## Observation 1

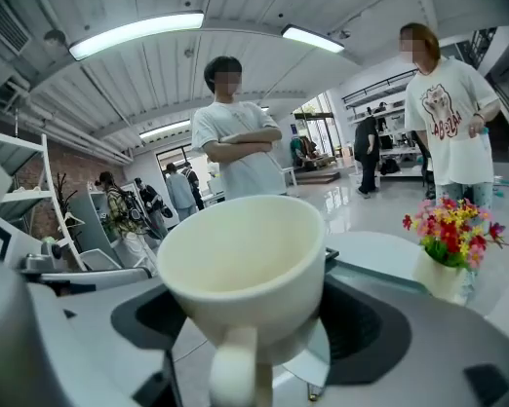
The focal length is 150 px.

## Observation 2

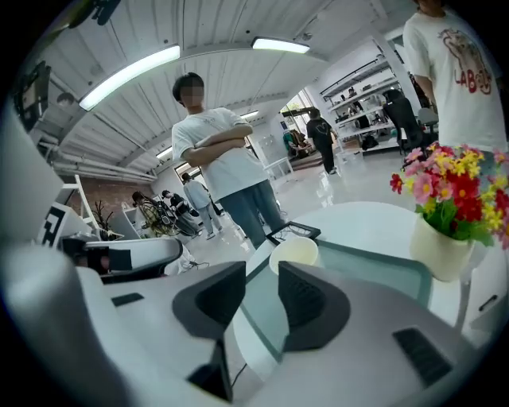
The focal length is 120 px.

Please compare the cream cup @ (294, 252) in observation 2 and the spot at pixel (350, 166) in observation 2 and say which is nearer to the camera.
The cream cup @ (294, 252) in observation 2 is closest.
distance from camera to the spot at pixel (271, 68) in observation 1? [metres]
2.27m from the camera.
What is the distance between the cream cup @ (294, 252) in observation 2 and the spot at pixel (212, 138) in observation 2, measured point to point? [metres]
roughly 0.62m
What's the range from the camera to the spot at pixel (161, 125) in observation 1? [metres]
Depth: 2.92m.
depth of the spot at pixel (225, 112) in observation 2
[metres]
It's roughly 0.61m from the lens.
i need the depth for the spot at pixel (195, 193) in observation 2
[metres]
About 2.30m.
